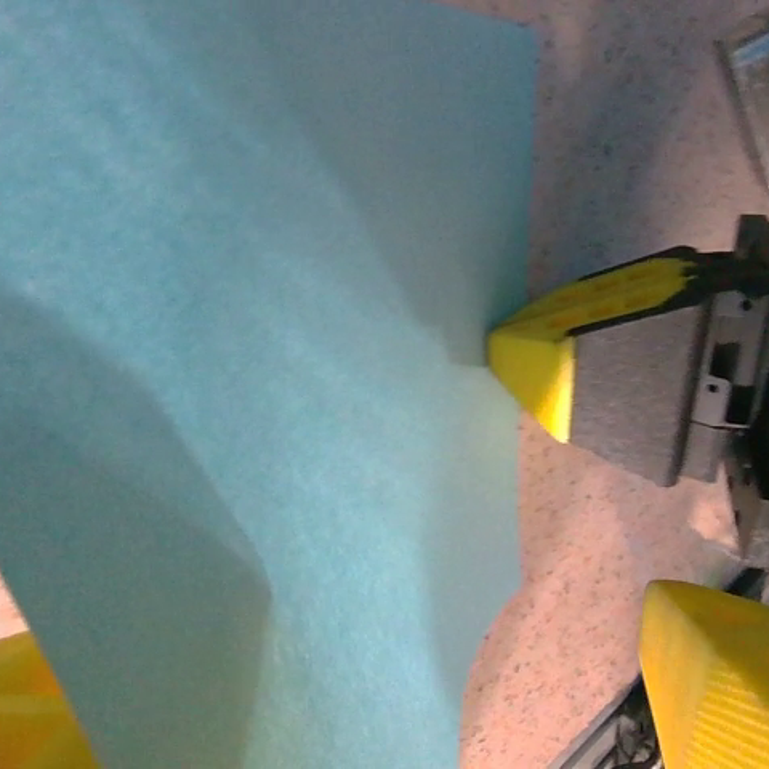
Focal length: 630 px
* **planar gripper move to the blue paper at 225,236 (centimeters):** left 5, up 4
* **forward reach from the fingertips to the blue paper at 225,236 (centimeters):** 7
